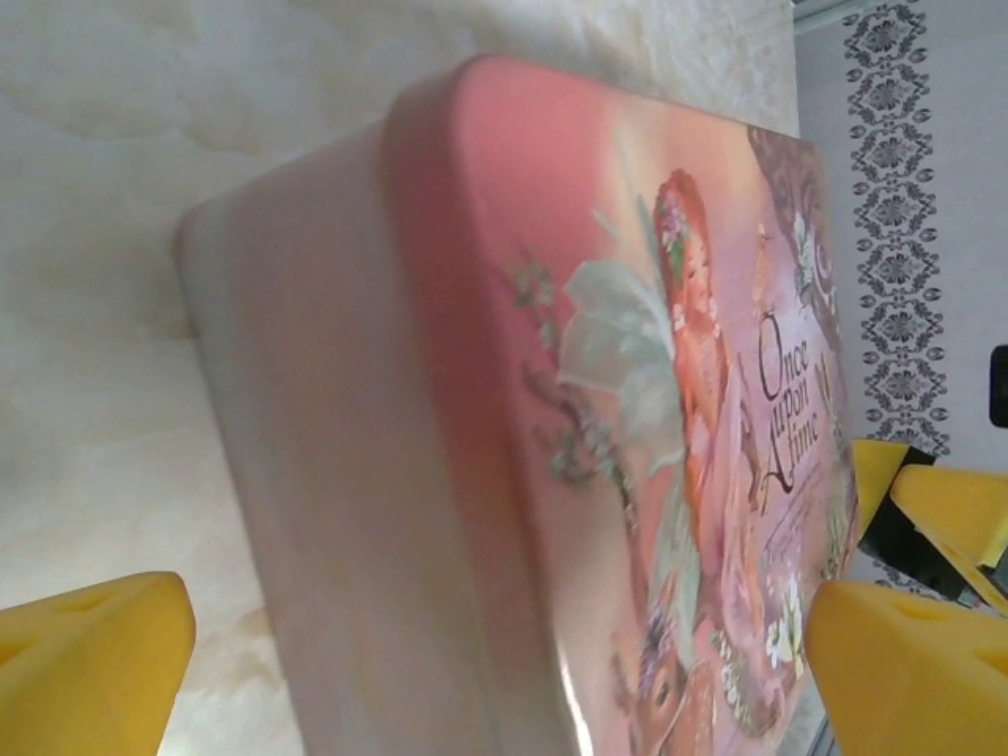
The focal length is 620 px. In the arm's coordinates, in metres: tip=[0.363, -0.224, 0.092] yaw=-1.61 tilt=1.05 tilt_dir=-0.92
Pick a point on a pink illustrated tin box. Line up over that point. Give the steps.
Pink illustrated tin box: pixel (520, 342)
Spot straight below the gripper: (498, 609)
Error right in the image ≈ -0.007 m (as if seen from straight overhead; perspective puts the point's pixel right of the landing spot)
Error up in the image ≈ 0.039 m
Image right, in the arm's axes = (cos(yaw), sin(yaw)) = (cos(-1.61), sin(-1.61)) = (-0.039, -0.999)
Image up, in the arm's axes = (-sin(yaw), cos(yaw)) = (0.999, -0.039)
Move = error right * image right + error up * image up = -0.007 * (-0.039, -0.999) + 0.039 * (0.999, -0.039) = (0.039, 0.005) m
Target = tip + move = (0.363, -0.224) + (0.039, 0.005) = (0.402, -0.219) m
Length of the move = sqrt(0.039^2 + 0.005^2) = 0.039 m
Lined up to begin with (within 0.02 m)? 0.039 >= 0.02, so no
